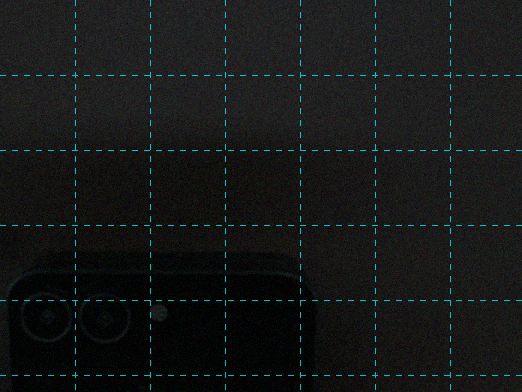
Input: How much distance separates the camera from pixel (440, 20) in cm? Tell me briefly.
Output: 13.4 cm from the camera.
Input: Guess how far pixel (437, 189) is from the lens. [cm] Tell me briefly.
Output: Around 14.1 cm.
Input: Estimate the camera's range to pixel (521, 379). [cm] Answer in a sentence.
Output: Its depth is about 15.1 cm.
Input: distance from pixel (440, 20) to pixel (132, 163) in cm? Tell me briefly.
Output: approx 7.9 cm
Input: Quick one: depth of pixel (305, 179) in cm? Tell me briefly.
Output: About 13.8 cm from the camera.
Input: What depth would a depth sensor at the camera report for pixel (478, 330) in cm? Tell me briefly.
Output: Estimated at 14.8 cm.
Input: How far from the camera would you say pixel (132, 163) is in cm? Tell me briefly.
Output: 13.4 cm.
